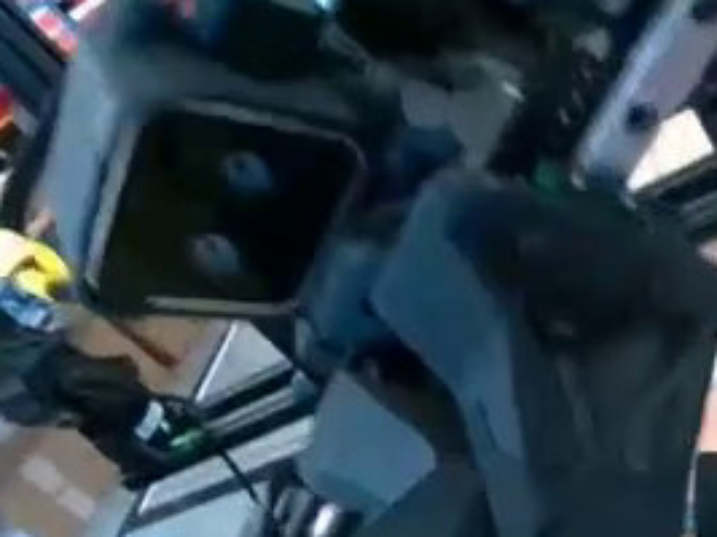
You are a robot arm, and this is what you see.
Q1. Which of the two, the point at (x=299, y=508) or the point at (x=535, y=218), is further from the camera? Use a full sentence.
A1. Of the point at (x=299, y=508) and the point at (x=535, y=218), the one farther from the camera is the point at (x=299, y=508).

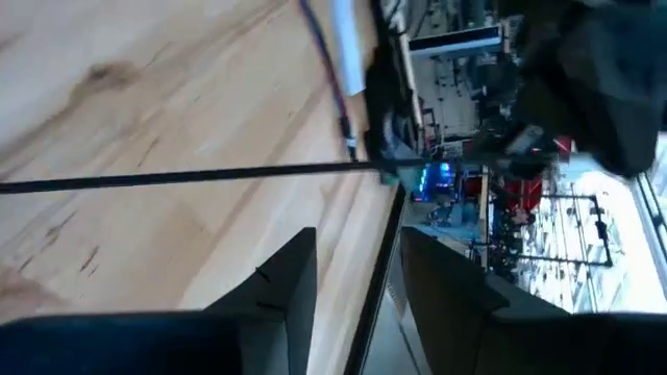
Q2. Which of the two, the point at (x=414, y=146) or the point at (x=577, y=205), is further from the camera? Use a full sentence.
A2. Of the point at (x=414, y=146) and the point at (x=577, y=205), the one farther from the camera is the point at (x=577, y=205).

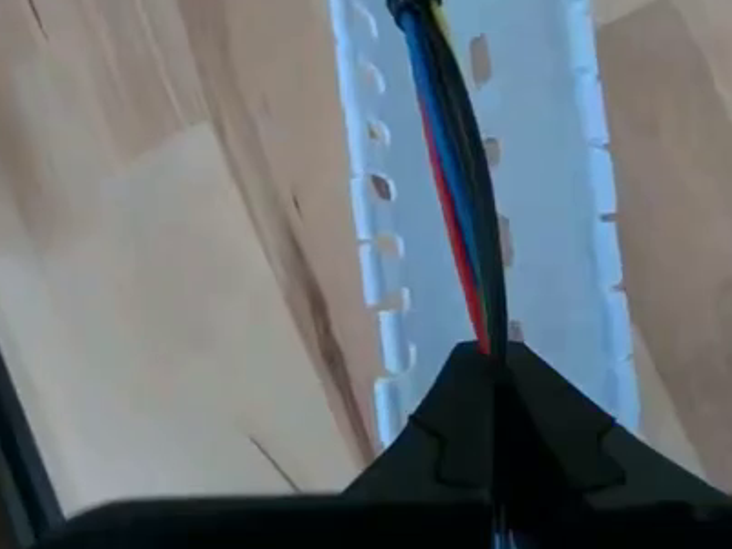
Q3. Which of the two, the point at (x=35, y=476) or the point at (x=659, y=161), is further from the camera? Use a full sentence.
A3. Of the point at (x=35, y=476) and the point at (x=659, y=161), the one farther from the camera is the point at (x=35, y=476).

